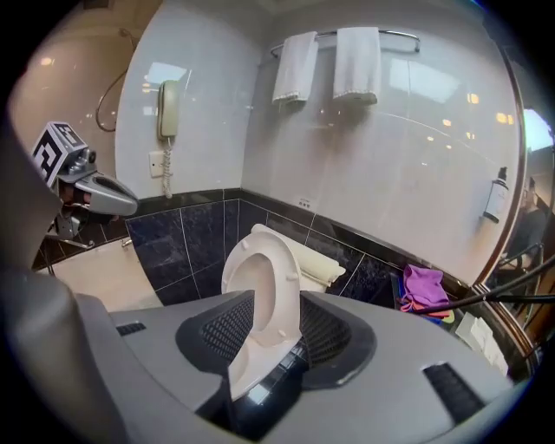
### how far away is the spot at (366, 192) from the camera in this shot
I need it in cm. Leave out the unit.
37.8

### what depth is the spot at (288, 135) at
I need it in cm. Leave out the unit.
48.1

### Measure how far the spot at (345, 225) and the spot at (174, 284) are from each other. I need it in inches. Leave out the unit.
35.2

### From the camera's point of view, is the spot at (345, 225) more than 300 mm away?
Yes

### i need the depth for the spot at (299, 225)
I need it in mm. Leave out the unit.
562

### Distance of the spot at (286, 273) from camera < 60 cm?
Yes

